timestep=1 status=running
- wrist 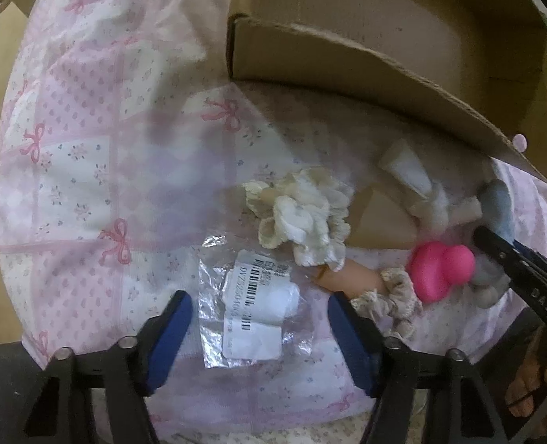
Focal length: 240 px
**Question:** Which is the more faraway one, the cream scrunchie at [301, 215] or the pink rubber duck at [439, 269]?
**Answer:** the pink rubber duck

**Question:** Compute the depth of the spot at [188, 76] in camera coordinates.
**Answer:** roughly 11.0cm

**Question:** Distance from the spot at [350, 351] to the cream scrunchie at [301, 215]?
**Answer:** roughly 5.7cm

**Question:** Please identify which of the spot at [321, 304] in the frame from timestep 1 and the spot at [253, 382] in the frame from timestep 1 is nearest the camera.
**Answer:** the spot at [253, 382] in the frame from timestep 1

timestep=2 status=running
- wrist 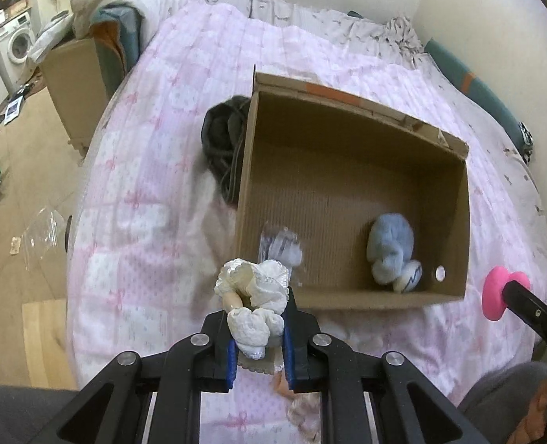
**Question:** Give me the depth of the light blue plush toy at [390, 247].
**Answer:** roughly 27.2cm

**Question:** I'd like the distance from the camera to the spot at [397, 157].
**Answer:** roughly 28.6cm

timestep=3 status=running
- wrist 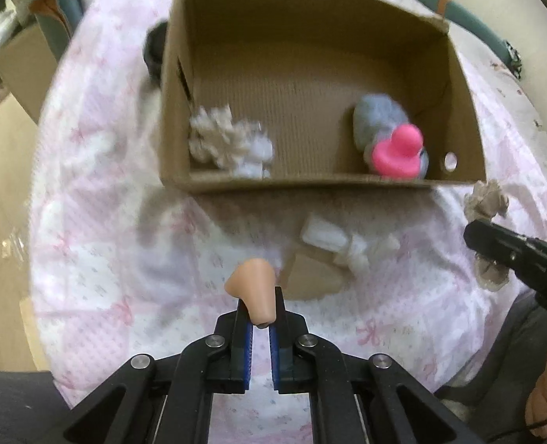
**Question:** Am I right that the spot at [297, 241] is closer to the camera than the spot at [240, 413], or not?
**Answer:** no

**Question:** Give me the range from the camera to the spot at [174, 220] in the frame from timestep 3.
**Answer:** roughly 18.8cm

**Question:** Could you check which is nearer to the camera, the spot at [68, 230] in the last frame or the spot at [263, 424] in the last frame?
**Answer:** the spot at [263, 424] in the last frame

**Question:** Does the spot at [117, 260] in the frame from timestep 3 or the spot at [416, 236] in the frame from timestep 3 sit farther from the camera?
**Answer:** the spot at [416, 236] in the frame from timestep 3

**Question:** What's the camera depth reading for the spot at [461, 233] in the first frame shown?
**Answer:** roughly 16.2cm

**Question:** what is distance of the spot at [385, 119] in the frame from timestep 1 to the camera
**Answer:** roughly 13.9cm

